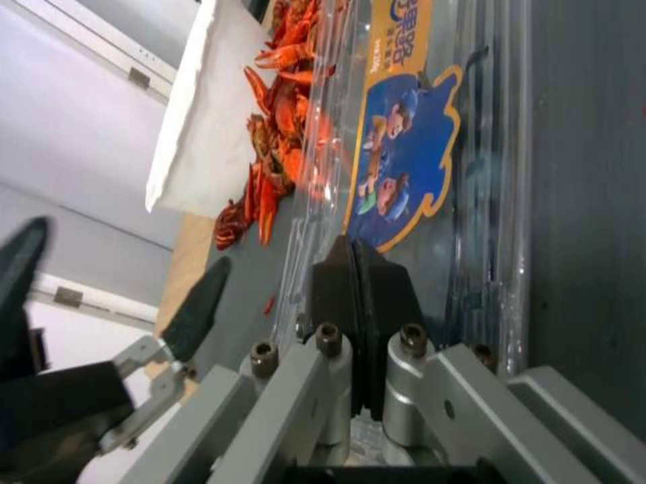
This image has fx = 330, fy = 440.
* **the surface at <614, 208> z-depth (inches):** 3.8
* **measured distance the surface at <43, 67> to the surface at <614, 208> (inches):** 39.2
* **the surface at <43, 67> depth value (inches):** 28.5
